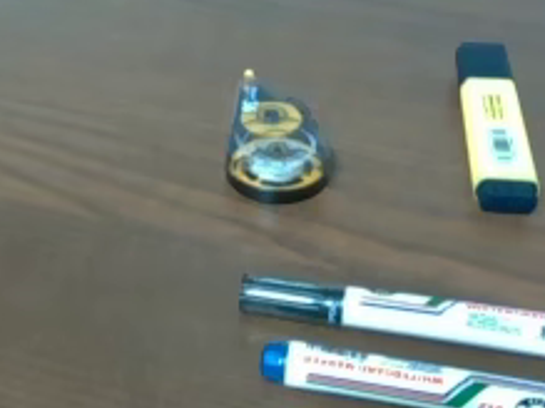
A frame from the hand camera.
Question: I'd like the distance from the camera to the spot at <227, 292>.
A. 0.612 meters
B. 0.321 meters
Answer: B.

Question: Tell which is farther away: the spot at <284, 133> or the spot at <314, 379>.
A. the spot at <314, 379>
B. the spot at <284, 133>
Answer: B.

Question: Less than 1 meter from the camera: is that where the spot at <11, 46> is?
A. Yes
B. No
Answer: A.

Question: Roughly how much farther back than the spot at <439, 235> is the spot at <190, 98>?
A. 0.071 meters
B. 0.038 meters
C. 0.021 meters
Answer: A.

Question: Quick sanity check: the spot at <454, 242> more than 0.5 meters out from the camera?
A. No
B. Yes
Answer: A.

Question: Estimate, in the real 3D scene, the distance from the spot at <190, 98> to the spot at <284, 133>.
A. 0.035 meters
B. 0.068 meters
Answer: B.

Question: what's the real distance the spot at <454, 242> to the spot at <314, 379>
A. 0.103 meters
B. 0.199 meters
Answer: A.

